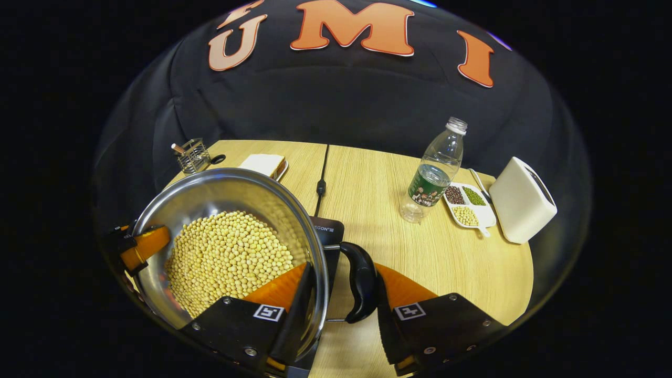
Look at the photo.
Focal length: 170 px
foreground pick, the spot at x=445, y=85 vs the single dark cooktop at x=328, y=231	single dark cooktop at x=328, y=231
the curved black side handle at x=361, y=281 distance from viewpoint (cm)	10.5
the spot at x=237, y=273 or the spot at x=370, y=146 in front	spot at x=237, y=273
